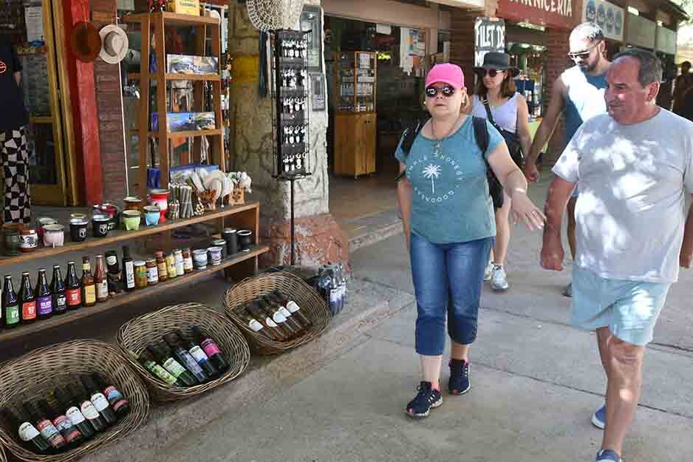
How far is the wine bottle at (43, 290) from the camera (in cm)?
340.4
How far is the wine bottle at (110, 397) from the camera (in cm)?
311.3
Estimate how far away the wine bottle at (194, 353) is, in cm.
354.1
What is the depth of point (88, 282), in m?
3.617
